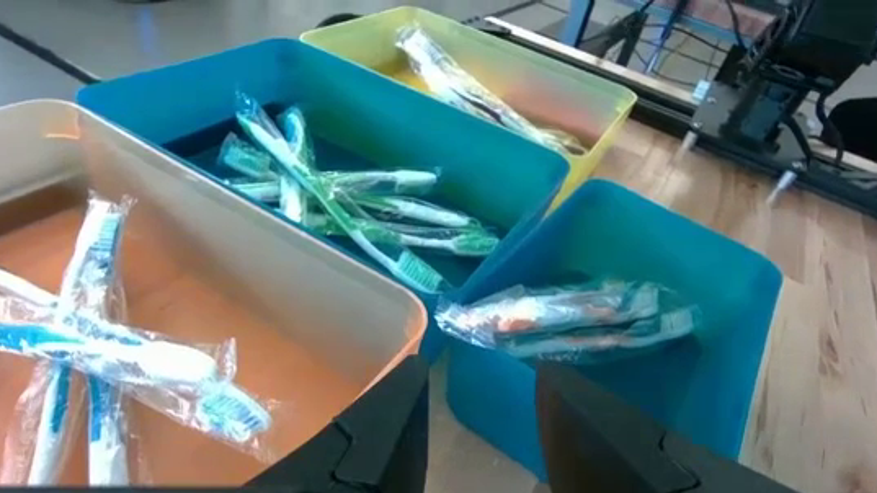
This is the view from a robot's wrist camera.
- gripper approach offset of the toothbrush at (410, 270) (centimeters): 20.8
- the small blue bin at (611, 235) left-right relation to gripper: right
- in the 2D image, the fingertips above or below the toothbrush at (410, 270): below
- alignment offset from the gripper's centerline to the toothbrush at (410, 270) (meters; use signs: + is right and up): -0.025, -0.037
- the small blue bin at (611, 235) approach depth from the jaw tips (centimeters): 24.6
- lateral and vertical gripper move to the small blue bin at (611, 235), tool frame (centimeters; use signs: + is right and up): 10.6, -2.5
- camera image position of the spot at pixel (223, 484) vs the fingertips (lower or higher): lower
